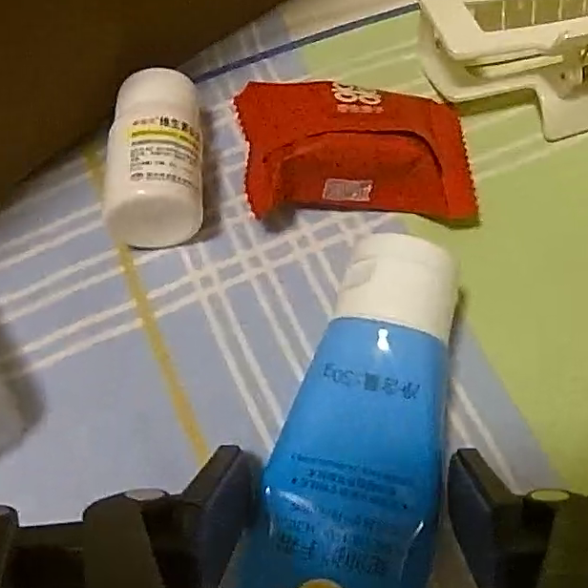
(1) Guess how far the small white bottle is from the lens. Measure in millimetres. Leave out the unit.
Solution: 169
(2) Width of the red packet greater than 56mm? (Y/N)
Solution: N.
(3) What would the red packet measure tip to tip (millimetres)? Leave out the unit.
Solution: 58
